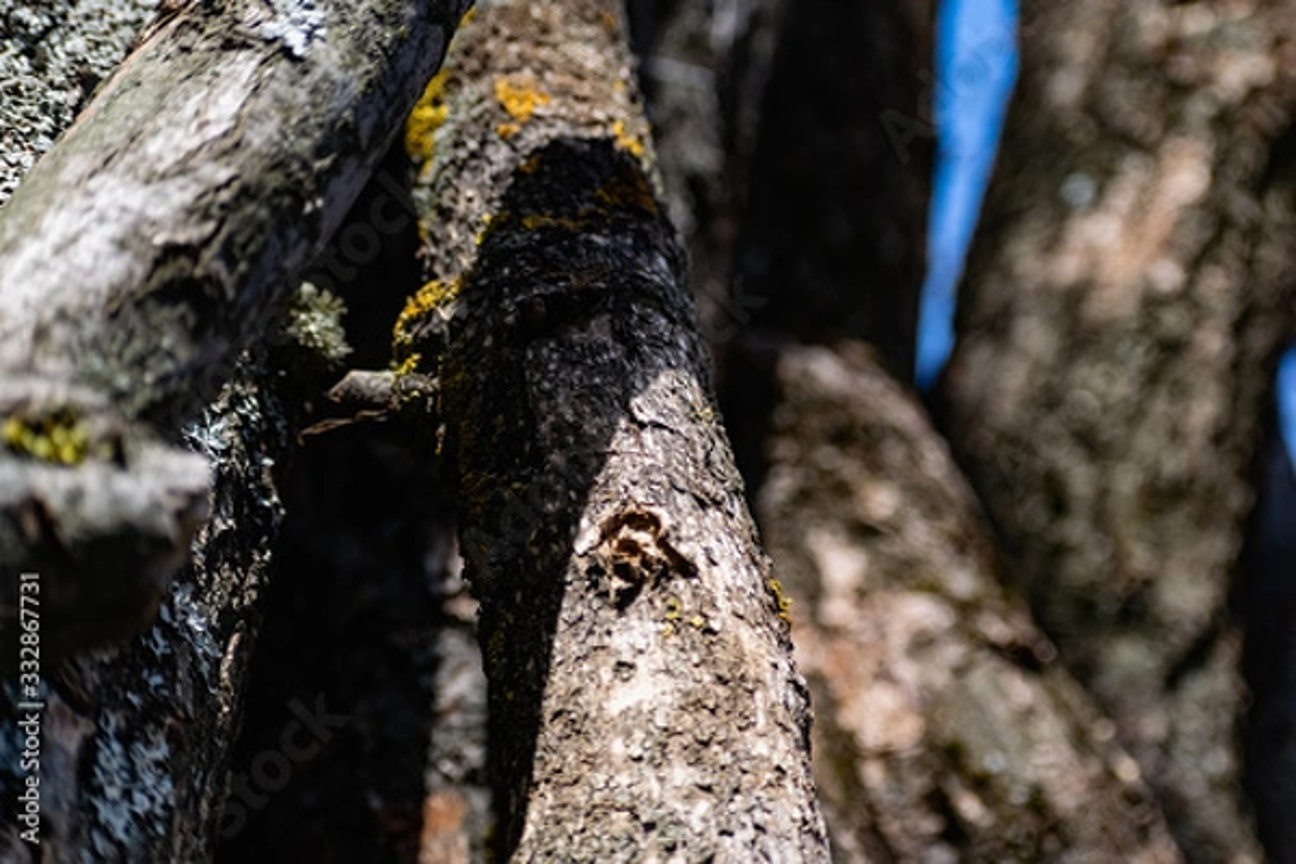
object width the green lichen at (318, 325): 15 mm.
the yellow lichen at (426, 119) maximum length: 26 mm.
